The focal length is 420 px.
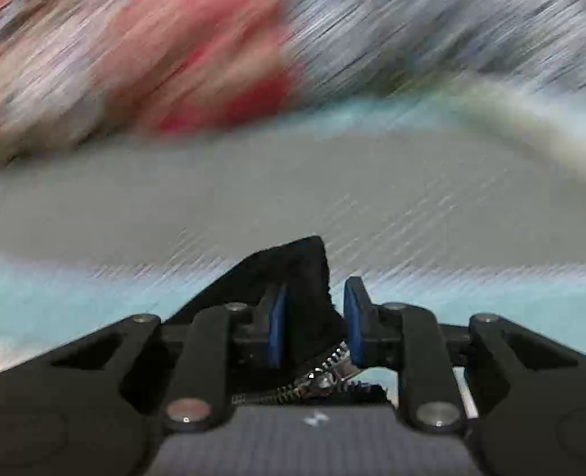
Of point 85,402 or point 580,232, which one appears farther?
point 580,232

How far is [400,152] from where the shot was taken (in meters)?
0.46

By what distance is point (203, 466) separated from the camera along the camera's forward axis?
4.9 cm

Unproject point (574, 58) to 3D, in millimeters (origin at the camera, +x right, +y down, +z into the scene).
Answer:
(359, -220, 416)

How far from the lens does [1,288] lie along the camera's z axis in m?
0.36

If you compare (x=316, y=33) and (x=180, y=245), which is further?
(x=316, y=33)

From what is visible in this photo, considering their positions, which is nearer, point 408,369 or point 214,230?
point 408,369

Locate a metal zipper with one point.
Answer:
(329, 372)

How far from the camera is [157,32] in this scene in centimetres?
49.0

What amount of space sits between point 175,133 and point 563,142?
488 mm

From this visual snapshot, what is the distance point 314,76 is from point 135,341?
471 mm

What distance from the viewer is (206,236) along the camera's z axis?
15.48 inches

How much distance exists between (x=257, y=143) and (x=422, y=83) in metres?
0.22

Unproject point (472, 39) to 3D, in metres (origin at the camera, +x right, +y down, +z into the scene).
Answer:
(0.229, -0.249, 0.464)

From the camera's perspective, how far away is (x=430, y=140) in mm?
465

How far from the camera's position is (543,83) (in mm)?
434

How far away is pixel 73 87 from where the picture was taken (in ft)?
1.67

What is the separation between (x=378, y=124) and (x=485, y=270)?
0.26 m
